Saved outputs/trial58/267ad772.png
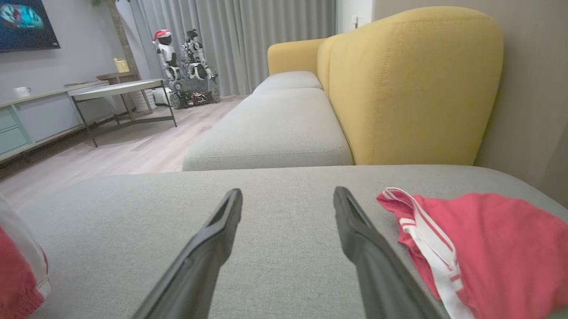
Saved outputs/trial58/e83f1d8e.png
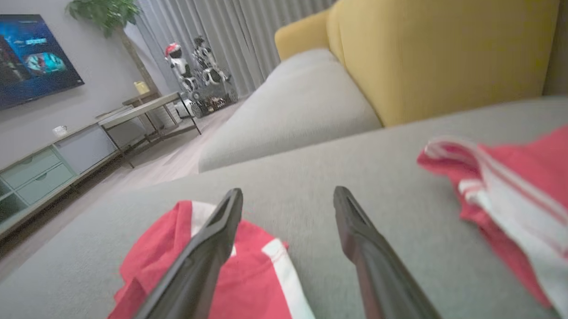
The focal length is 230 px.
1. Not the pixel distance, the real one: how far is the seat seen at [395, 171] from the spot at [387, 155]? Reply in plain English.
A string stretched from the seat seen at [395, 171] to the spot at [387, 155] would measure 0.04m.
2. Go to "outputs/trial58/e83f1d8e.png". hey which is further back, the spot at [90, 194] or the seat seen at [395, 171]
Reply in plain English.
Out of the spot at [90, 194] and the seat seen at [395, 171], the one further from the camera is the spot at [90, 194].
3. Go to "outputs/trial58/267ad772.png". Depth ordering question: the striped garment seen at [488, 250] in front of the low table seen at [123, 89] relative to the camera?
yes
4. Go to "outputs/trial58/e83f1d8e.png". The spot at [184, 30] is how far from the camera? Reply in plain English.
The depth of the spot at [184, 30] is 3.64m.
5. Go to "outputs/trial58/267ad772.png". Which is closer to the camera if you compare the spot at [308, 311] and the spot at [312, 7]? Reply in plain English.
In the depth comparison of the spot at [308, 311] and the spot at [312, 7], the closer one is the spot at [308, 311].
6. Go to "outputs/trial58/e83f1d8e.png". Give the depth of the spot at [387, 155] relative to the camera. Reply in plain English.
In camera coordinates, the spot at [387, 155] has a depth of 0.31m.
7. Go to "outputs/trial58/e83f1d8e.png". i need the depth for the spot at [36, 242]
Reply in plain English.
The spot at [36, 242] is at a depth of 1.44m.
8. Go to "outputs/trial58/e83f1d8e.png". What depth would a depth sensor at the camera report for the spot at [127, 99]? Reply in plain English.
The spot at [127, 99] appears at a camera distance of 3.16m.
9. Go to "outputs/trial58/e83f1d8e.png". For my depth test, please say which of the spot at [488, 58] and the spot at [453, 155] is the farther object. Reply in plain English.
Of the spot at [488, 58] and the spot at [453, 155], the one farther from the camera is the spot at [488, 58].
